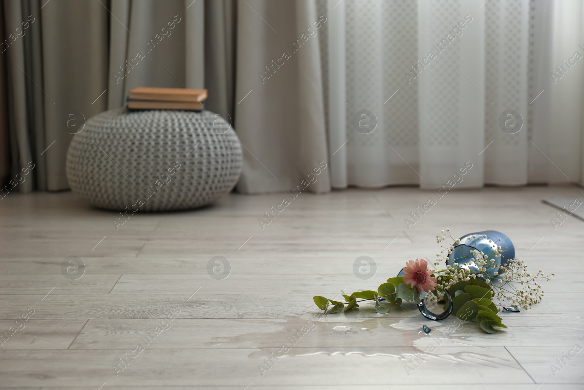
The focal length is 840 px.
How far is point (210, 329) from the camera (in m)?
1.365
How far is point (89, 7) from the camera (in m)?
2.745
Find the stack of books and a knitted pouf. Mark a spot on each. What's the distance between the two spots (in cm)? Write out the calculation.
Stack of books: pixel (166, 99), depth ≈ 239.5 cm
Knitted pouf: pixel (154, 159), depth ≈ 227.0 cm
Offset in the image plane ≈ 18.0 cm
Depth offset = 239.5 - 227.0 = 12.5 cm
Straight-line distance = √(offset in the image plane² + depth offset²) = √(18.0² + 12.5²) = 21.9 cm
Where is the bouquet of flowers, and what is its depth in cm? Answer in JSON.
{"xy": [455, 284], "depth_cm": 142.5}
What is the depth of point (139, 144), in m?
2.265
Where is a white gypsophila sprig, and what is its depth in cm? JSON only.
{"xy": [501, 280], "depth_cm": 155.5}
